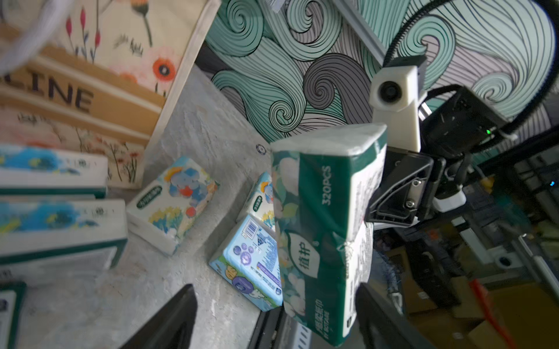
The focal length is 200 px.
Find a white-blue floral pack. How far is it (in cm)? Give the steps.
Location: (164, 210)
Endpoints: (147, 185), (195, 218)
Size in pixels = sqrt((195 - 147)^2 + (218 - 185)^2) = 58 px
Actual size ≈ 8.7 cm
Distance from the camera = focal length * actual size / size in pixels = 200 * 8.7 / 58 = 30.0 cm
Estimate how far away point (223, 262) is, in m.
0.332
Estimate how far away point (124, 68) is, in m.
0.220
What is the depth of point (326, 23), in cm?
56.2
